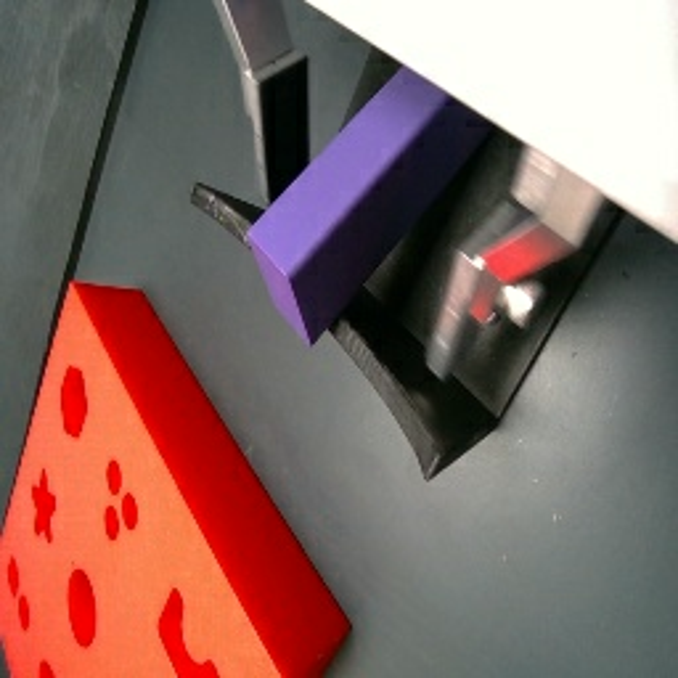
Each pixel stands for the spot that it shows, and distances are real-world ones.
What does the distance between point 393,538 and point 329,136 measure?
15.5cm

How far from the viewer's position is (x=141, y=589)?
219 millimetres

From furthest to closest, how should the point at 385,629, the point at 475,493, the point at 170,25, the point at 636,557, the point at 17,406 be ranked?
the point at 17,406, the point at 170,25, the point at 385,629, the point at 475,493, the point at 636,557

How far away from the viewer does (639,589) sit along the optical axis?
0.143m

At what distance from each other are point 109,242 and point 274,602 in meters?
0.257

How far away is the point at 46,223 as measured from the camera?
0.343 m

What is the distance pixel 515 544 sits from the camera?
6.49 inches

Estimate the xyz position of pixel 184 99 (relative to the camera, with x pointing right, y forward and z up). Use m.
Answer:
(-0.101, 0.282, 0.125)

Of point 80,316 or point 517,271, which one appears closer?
point 517,271

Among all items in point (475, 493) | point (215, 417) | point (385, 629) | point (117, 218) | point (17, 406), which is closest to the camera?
point (475, 493)

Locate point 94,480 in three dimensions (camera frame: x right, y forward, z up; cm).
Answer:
(-14.2, 24.7, -6.2)

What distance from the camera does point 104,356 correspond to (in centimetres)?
24.2

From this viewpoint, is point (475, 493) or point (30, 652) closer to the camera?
point (475, 493)

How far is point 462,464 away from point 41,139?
355mm

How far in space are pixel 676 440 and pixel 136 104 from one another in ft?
1.170

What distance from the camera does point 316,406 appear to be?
0.219 m

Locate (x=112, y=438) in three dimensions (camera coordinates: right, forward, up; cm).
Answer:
(-12.5, 23.6, -4.1)

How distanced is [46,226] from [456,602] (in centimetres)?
37.1

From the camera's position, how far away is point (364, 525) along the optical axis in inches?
7.97

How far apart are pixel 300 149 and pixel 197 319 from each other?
130mm

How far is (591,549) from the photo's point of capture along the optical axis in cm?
15.0

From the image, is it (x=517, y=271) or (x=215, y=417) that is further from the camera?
(x=215, y=417)

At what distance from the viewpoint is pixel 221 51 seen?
0.262 m
